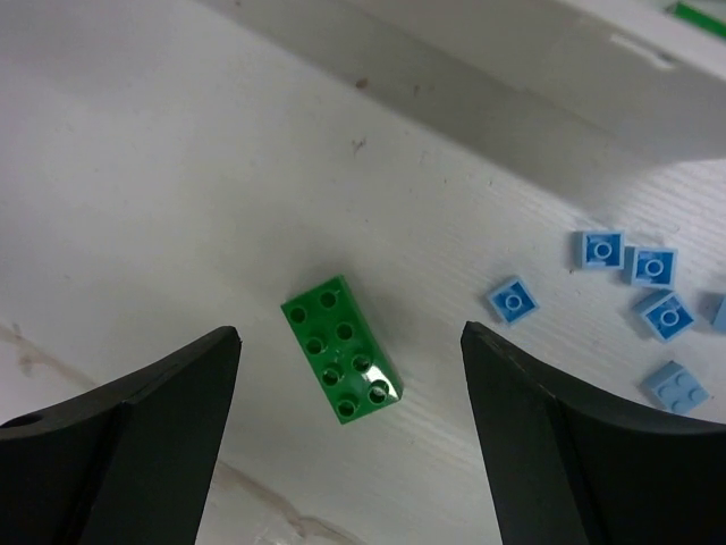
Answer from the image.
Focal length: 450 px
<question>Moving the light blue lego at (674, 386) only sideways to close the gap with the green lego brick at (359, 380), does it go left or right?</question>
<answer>Left.</answer>
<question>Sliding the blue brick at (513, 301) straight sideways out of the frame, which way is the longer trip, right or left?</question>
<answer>Left.</answer>
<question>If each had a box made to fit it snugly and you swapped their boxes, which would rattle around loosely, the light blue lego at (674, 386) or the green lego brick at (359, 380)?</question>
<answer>The light blue lego.</answer>
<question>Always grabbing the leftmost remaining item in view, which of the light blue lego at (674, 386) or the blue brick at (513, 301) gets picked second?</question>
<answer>The light blue lego.</answer>
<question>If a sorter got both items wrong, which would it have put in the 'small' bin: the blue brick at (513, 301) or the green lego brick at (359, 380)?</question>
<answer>The green lego brick.</answer>
